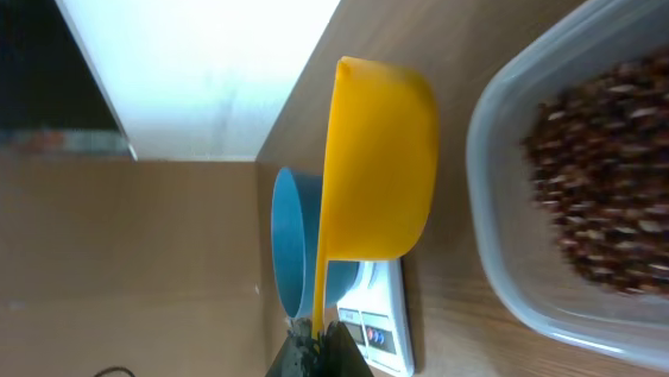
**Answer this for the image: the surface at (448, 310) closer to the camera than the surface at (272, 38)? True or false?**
true

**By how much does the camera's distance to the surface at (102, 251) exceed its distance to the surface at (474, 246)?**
By about 76.3cm.

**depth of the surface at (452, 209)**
Its depth is about 32.3cm.

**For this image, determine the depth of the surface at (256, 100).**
Maybe 84.9cm.

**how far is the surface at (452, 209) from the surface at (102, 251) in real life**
I get 106.3cm.

